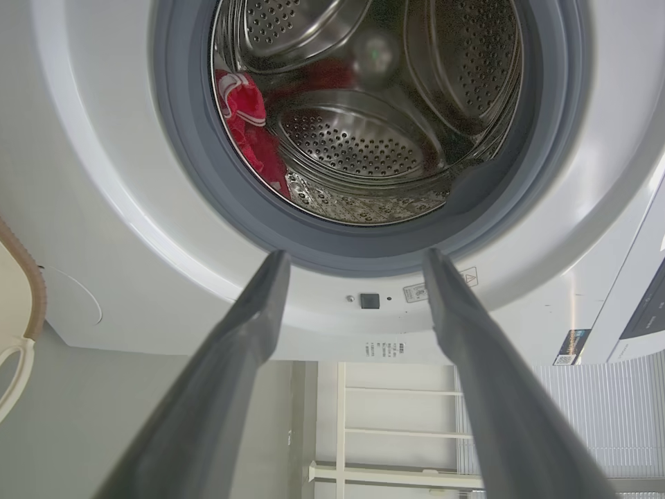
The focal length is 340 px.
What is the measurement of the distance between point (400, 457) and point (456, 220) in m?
2.630

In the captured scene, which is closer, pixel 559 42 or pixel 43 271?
pixel 559 42

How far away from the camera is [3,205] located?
1.201 feet

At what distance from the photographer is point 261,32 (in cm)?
58.9

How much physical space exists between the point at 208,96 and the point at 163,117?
0.199 ft

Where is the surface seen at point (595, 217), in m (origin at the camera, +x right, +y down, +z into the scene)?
(0.235, -0.028, 0.280)

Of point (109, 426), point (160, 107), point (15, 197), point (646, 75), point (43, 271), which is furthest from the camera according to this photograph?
point (109, 426)

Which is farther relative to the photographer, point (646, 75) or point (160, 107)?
point (160, 107)

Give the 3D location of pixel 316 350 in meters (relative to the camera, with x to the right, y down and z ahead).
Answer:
(-0.020, 0.126, 0.431)

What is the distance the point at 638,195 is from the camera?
0.254 metres

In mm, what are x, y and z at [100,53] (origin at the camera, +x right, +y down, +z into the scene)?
(-186, -158, 276)

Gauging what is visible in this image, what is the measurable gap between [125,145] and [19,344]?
22.2cm

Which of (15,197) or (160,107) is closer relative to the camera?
(160,107)

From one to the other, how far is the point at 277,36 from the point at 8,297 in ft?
1.746

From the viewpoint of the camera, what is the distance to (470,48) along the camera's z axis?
528mm

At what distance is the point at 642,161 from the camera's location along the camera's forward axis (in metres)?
0.243

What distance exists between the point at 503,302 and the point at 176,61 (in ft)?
1.229

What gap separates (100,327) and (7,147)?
249mm

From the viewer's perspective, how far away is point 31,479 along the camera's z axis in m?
0.486

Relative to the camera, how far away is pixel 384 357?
42.1 centimetres

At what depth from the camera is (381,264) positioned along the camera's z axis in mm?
359

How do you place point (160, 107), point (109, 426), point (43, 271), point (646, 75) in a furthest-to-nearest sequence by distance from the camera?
point (109, 426)
point (43, 271)
point (160, 107)
point (646, 75)

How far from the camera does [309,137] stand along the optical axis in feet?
2.263
